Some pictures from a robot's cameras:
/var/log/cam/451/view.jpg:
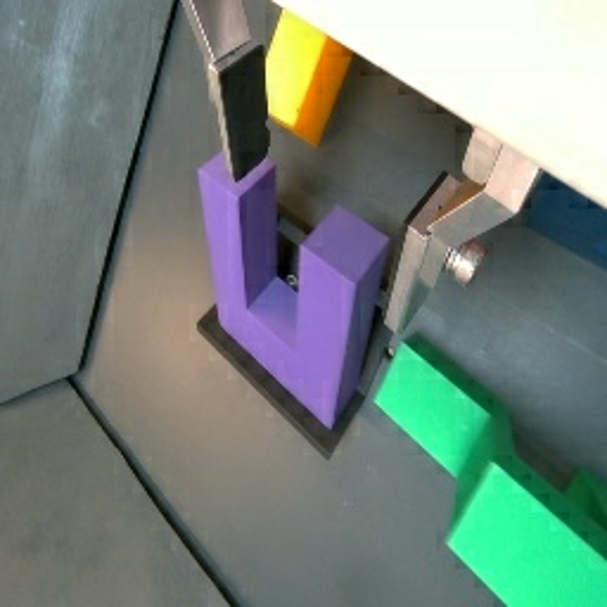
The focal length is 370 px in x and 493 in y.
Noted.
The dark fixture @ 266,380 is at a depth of 10 inches.
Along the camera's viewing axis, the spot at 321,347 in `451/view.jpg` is 8 inches out.
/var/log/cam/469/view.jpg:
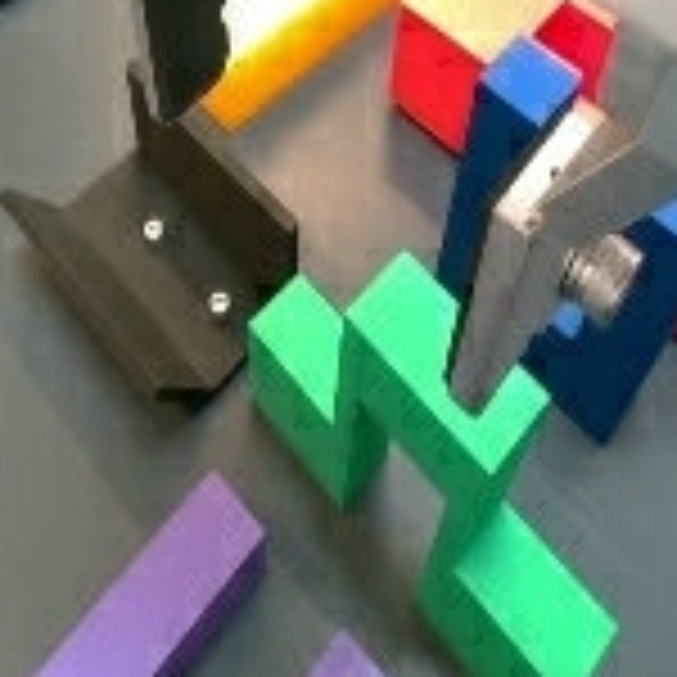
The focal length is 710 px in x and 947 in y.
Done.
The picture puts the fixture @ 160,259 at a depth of 14 inches.
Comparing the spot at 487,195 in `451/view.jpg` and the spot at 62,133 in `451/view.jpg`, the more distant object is the spot at 62,133 in `451/view.jpg`.
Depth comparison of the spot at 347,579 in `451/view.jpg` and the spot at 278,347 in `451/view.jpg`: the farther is the spot at 347,579 in `451/view.jpg`.
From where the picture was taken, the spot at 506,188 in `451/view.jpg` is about 4 inches away.
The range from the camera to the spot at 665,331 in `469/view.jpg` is 11 inches.
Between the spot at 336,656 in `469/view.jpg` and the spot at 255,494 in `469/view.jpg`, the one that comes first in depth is the spot at 336,656 in `469/view.jpg`.
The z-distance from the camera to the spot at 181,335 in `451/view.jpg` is 13 inches.
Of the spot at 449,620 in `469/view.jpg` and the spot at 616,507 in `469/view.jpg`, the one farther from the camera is the spot at 616,507 in `469/view.jpg`.
